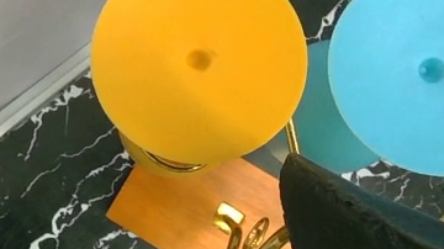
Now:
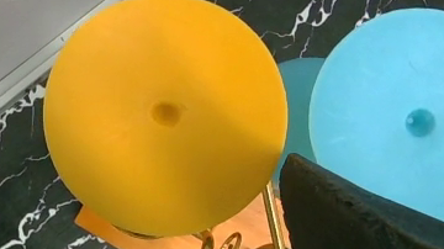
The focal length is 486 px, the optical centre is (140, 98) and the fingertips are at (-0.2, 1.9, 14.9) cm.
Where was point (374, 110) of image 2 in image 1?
[388, 59]
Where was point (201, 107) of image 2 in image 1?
[230, 53]
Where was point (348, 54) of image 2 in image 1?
[362, 9]
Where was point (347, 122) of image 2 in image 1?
[363, 70]
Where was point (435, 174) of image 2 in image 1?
out of view
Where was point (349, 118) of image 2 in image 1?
[365, 67]
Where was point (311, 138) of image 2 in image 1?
[330, 84]
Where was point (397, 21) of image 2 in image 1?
out of view
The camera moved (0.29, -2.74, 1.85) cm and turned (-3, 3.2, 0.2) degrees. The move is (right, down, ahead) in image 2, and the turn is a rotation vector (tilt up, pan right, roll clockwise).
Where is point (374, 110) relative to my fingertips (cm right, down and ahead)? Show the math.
In image 1: (388, 59)
Lens distortion: small
With the camera's turn undone = (388, 59) rotated by (3, -3.2, -0.2) degrees = (356, 34)
Disparity in y = 34 - 110 = -76 px
Pixels from centre = 34 - 98 = -64 px
Depth = (focal length × move down - pixels from centre × move ahead) / disparity = (486 × (-2.74) - (-64) × 1.85) / (-76) = (-1331.64 - (-118.4)) / (-76) = -1213.24 / (-76) = 16.0 cm
Right of the camera = (x - centre x) × depth / focal length = (374 - 140) × 16.0 / 486 = 7.7 cm
Down from the camera = (y - centre y) × depth / focal length = (110 - 98) × 16.0 / 486 = 0.4 cm
Offset = (right, down, depth) - fingertips = (7.7, 0.4, 16.0) - (-0.2, 1.9, 14.9) = (7.9, -1.5, 1.1) cm
Between the fingers? no
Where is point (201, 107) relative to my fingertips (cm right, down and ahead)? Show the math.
In image 1: (230, 53)
Lens distortion: small
With the camera's turn undone = (230, 53) rotated by (3, -3.2, -0.2) degrees = (202, 27)
Disparity in y = 27 - 107 = -80 px
Pixels from centre = 27 - 98 = -71 px
Depth = (focal length × move down - pixels from centre × move ahead) / disparity = (486 × (-2.74) - (-71) × 1.85) / (-80) = (-1331.64 - (-131.35)) / (-80) = -1200.29 / (-80) = 15.0 cm
Right of the camera = (x - centre x) × depth / focal length = (201 - 140) × 15.0 / 486 = 1.9 cm
Down from the camera = (y - centre y) × depth / focal length = (107 - 98) × 15.0 / 486 = 0.3 cm
Offset = (right, down, depth) - fingertips = (1.9, 0.3, 15.0) - (-0.2, 1.9, 14.9) = (2.1, -1.6, 0.1) cm
Between the fingers? maybe
